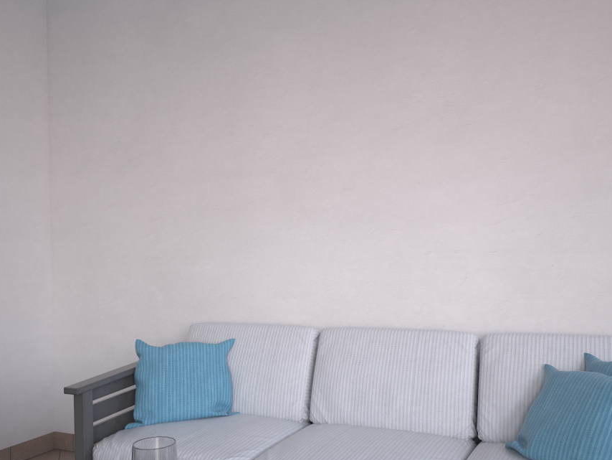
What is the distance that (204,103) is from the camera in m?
3.17

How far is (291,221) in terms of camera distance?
116 inches

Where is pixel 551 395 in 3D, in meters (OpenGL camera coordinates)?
(0.79, -0.53, -2.03)

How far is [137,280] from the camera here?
3.34 meters

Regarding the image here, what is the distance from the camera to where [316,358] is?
263cm

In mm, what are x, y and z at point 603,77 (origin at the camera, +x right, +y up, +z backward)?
(1115, 571, -2369)

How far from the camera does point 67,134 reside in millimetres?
3573

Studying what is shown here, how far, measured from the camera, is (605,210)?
7.73 ft

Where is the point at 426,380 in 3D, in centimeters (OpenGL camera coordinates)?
(45, -56, -237)

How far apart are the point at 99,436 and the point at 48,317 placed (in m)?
1.28

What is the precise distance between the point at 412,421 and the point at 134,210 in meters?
1.83

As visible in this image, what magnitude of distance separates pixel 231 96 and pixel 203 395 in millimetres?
1413

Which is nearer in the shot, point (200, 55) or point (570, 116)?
point (570, 116)

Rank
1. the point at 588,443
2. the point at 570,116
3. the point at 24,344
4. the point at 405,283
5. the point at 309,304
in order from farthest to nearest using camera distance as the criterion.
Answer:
the point at 24,344 > the point at 309,304 > the point at 405,283 > the point at 570,116 > the point at 588,443

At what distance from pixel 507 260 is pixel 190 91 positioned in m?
1.74

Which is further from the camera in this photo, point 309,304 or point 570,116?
point 309,304

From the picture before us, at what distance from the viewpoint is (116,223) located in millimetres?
3408

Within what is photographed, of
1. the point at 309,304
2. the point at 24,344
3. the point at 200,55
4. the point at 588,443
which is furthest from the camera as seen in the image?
the point at 24,344

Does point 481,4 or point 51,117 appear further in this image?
point 51,117

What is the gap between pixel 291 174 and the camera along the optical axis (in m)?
2.95

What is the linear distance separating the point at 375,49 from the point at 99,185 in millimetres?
1673

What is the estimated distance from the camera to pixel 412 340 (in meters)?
2.47

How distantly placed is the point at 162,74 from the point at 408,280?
1657 millimetres
